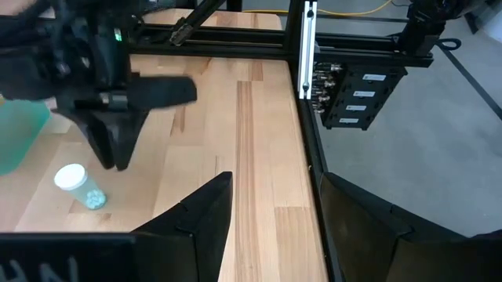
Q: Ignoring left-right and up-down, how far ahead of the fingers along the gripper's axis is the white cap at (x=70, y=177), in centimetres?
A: 12.2
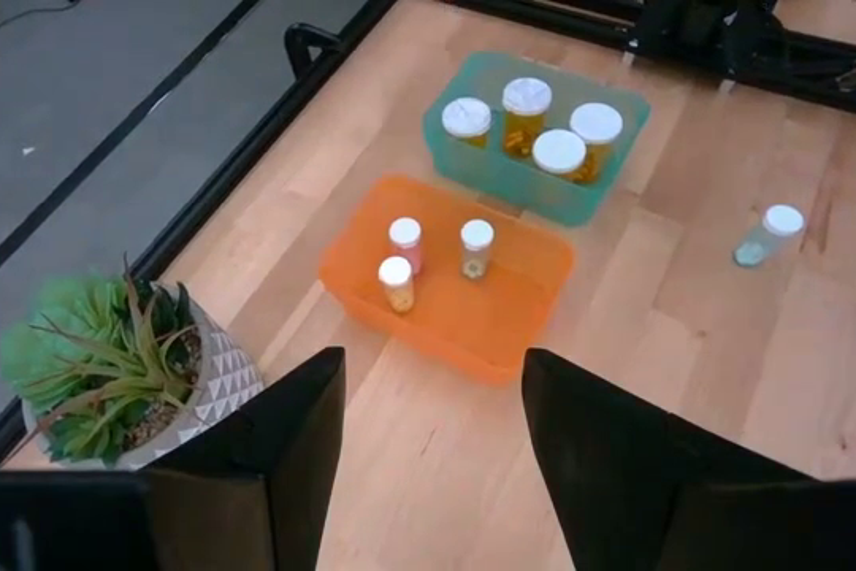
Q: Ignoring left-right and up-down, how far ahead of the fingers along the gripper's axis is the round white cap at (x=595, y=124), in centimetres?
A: 39.5
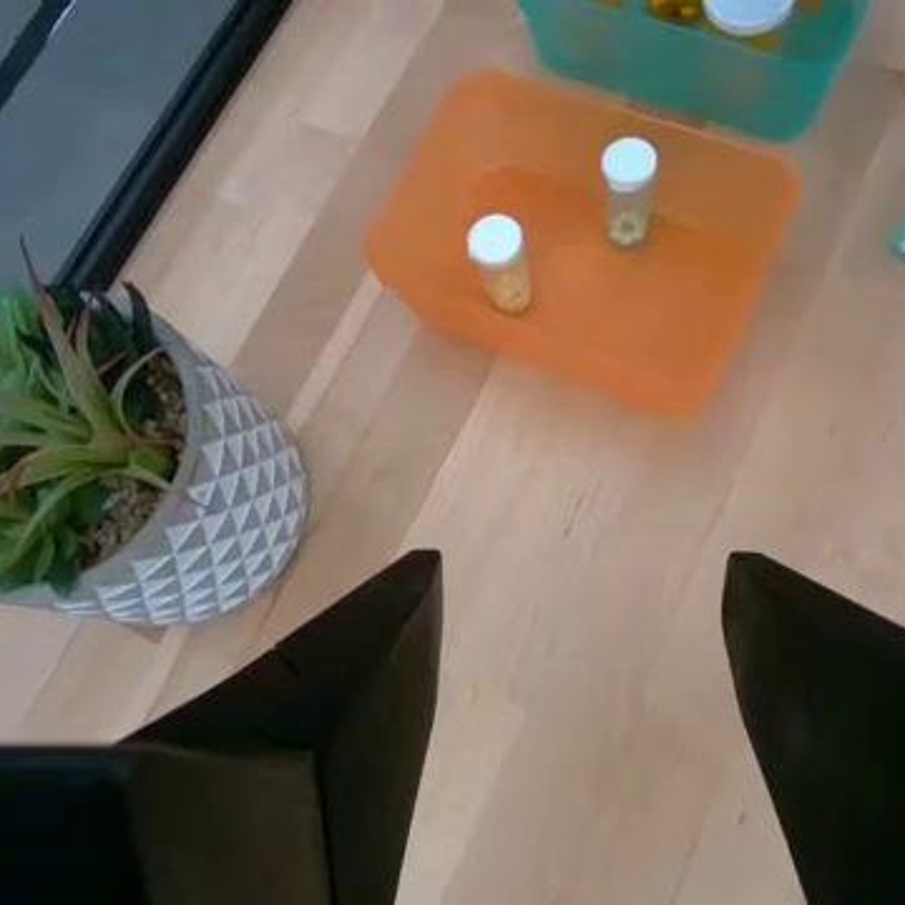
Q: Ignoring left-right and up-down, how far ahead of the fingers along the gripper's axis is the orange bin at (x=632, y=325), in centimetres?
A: 34.3
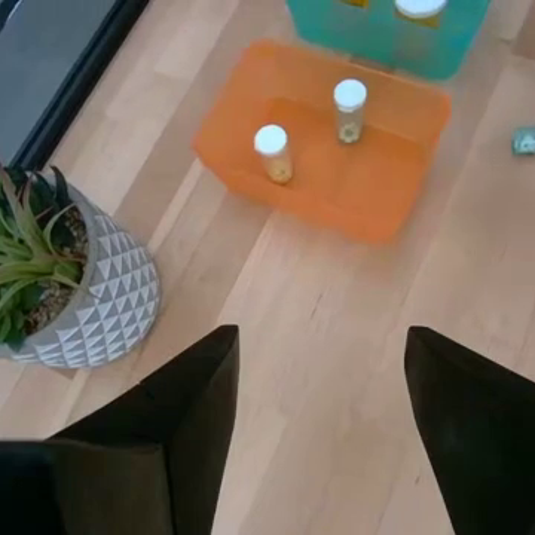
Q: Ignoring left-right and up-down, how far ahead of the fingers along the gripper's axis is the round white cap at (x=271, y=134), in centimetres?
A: 31.2
